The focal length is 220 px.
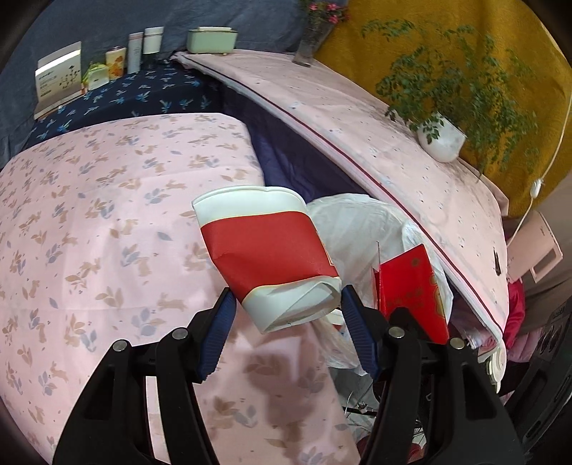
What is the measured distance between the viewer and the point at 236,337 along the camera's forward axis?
7.13 inches

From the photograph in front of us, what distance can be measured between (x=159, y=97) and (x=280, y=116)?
431 millimetres

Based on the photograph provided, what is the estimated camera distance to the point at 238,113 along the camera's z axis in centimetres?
71.9

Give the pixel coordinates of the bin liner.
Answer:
[358,229]

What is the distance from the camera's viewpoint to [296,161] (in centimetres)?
65.9

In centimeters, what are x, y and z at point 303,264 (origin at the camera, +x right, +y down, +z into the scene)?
(0.9, 1.8, 12.1)

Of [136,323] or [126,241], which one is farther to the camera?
[126,241]

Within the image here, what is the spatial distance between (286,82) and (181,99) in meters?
0.356

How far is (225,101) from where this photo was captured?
2.342 feet

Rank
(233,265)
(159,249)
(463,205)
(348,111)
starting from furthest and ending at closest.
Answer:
(348,111), (463,205), (159,249), (233,265)

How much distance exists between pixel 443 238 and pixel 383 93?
554 mm

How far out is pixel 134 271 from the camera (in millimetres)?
184

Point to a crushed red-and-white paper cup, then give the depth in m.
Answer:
(265, 258), 0.117 m

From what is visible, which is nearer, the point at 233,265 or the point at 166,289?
the point at 233,265

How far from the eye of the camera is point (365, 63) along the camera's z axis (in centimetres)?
77.8

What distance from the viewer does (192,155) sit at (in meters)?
0.302

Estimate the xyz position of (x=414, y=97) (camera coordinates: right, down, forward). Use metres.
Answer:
(0.377, -0.399, 0.480)

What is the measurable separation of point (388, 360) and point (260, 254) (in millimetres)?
81

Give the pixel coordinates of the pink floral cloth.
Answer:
(89,233)

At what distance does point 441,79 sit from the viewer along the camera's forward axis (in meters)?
0.425

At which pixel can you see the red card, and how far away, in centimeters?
(411, 286), 13.8 centimeters
